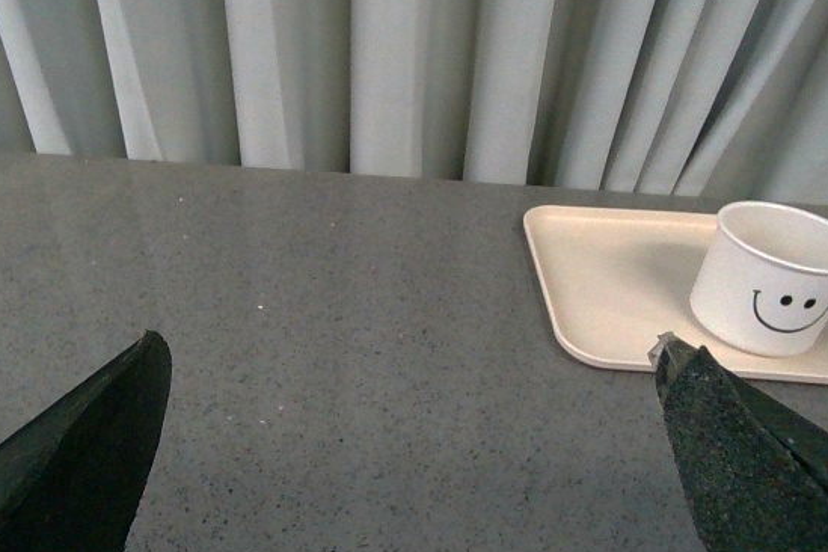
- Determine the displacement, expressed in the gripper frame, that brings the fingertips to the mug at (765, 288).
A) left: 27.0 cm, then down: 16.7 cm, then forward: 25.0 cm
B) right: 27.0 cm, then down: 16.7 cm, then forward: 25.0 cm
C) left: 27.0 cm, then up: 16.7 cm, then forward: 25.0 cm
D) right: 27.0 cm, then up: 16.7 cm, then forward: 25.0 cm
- B
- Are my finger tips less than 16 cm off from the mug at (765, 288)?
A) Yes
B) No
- B
